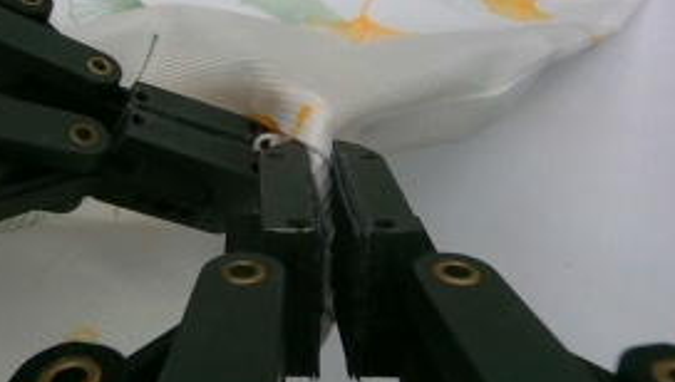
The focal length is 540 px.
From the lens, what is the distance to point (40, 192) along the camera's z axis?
0.107 metres

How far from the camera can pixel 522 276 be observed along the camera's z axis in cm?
20.7

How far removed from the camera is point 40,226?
0.176 m

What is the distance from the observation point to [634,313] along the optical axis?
0.208m

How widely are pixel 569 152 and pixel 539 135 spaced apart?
1.4 cm

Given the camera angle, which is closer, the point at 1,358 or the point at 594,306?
the point at 1,358

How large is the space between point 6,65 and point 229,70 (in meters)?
0.049

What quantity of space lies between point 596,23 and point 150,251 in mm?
266

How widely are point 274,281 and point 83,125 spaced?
0.066m

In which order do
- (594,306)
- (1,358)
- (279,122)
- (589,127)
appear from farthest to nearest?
(589,127), (594,306), (1,358), (279,122)

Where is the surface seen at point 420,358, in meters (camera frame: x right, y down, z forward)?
(0.011, 0.022, 0.076)

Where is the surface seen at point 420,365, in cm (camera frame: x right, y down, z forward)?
(1.1, 2.3, 7.6)

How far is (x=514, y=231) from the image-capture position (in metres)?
0.218

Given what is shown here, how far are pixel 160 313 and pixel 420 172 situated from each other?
115 mm

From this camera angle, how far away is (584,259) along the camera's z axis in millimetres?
218

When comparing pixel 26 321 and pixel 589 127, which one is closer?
pixel 26 321

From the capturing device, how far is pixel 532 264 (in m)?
0.211

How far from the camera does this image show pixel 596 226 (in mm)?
227

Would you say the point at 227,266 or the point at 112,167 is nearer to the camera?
the point at 227,266

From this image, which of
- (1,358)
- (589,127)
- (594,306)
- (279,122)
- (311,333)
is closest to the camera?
(311,333)

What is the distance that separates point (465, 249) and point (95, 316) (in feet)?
0.431

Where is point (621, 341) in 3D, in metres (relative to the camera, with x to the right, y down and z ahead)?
(0.096, 0.051, 0.201)

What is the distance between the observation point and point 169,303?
171 mm
